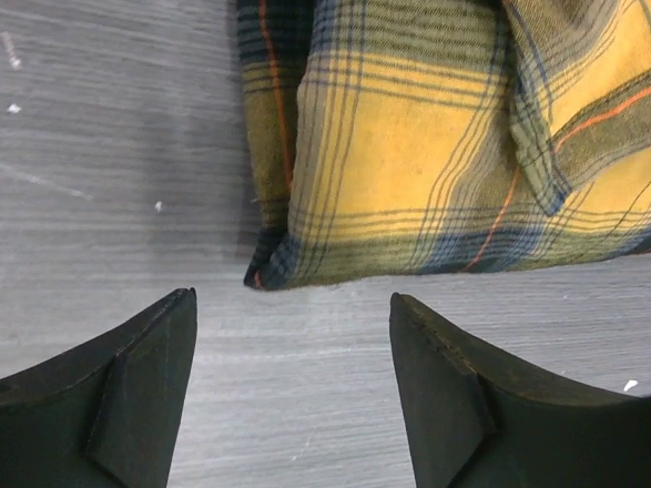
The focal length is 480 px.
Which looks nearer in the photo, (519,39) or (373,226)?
(519,39)

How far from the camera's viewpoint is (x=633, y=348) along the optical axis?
303mm

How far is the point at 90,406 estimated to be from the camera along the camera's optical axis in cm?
7.3

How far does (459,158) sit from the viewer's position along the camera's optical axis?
0.150 meters

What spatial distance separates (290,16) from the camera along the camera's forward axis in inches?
6.11

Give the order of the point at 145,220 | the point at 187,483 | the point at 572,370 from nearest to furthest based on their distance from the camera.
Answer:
1. the point at 145,220
2. the point at 187,483
3. the point at 572,370

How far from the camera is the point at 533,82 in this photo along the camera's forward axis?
0.126 meters

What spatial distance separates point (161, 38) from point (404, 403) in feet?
0.462

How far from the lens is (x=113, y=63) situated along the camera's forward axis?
6.20 inches

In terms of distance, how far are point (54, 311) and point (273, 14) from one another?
13.1cm

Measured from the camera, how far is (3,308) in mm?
165

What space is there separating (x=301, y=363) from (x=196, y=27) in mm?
144

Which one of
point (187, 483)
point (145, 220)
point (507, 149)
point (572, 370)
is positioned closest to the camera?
point (507, 149)

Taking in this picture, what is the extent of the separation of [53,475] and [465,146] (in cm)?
13.1

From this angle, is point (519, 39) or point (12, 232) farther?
point (12, 232)

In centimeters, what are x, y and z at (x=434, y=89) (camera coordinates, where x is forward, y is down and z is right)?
(13.5, -4.3, 3.0)

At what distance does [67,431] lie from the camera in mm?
66

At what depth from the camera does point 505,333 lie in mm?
259

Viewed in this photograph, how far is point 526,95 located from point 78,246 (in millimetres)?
153

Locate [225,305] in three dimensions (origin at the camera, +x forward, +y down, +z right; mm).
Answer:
(196, 25, -41)

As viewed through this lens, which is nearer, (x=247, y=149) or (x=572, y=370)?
(x=247, y=149)

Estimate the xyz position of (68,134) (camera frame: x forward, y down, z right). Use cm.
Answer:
(15.8, -3.7, -8.8)

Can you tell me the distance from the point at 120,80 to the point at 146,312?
0.286 feet
